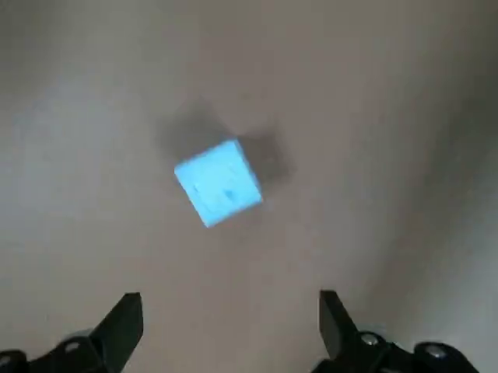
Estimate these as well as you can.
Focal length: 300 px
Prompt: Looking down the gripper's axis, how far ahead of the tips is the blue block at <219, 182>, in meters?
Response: 0.121 meters along the approach axis.

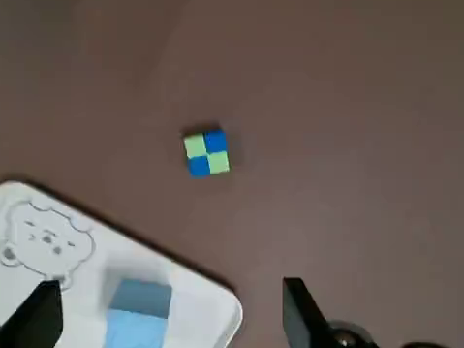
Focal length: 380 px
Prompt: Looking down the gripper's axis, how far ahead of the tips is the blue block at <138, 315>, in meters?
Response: 0.205 meters along the approach axis.

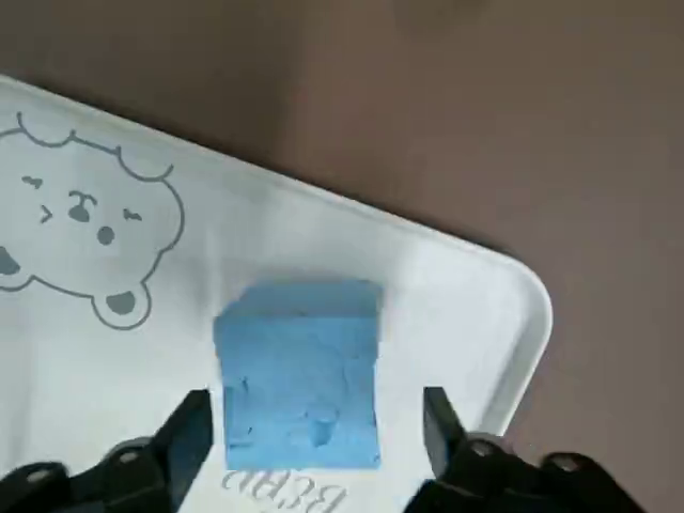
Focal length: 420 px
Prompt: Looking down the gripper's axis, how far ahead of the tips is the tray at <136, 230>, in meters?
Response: 0.051 meters along the approach axis.

